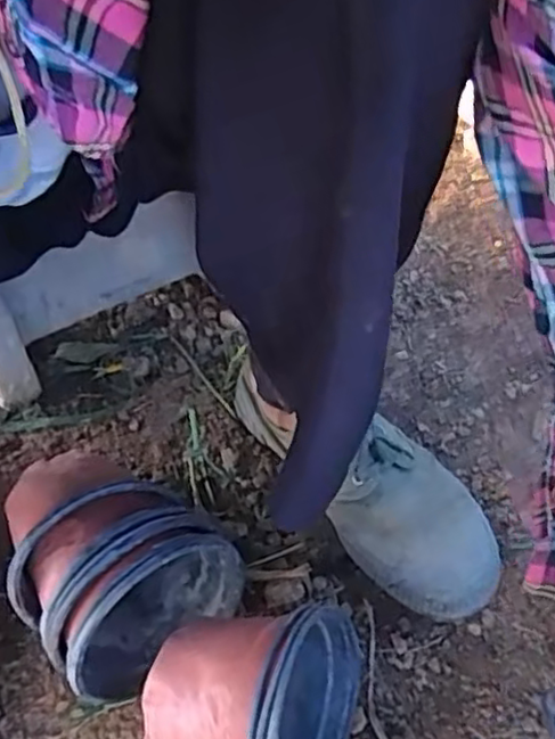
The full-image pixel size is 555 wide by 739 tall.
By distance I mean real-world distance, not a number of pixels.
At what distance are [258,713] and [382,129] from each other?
0.790ft

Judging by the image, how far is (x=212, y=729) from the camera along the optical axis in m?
0.325

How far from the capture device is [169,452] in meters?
0.524

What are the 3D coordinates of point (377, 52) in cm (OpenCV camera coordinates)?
(2.7, -8.3, 19.4)

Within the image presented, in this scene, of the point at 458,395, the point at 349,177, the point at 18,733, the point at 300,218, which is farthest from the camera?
the point at 458,395

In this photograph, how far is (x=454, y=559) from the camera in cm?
42.6

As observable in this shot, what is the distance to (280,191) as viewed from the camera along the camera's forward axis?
0.821 feet

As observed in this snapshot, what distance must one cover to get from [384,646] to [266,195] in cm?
29.4

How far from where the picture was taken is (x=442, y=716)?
40.1cm

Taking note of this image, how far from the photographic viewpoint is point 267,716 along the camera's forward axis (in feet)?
1.009

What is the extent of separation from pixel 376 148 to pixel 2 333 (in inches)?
13.41

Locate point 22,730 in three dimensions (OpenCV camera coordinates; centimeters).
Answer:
(-13.5, 19.4, 40.3)

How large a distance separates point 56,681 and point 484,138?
0.364 metres

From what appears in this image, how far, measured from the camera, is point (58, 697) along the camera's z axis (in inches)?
16.37

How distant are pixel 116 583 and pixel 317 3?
270 mm

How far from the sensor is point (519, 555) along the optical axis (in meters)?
0.473

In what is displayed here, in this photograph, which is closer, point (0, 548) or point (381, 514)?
point (381, 514)

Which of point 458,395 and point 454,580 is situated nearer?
point 454,580

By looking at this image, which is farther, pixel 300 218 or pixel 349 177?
pixel 300 218

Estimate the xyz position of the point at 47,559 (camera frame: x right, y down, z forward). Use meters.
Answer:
(-0.117, 0.099, 0.391)

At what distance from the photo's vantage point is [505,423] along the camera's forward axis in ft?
1.810

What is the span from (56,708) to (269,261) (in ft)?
0.927

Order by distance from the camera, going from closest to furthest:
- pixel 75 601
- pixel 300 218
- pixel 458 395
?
pixel 300 218
pixel 75 601
pixel 458 395
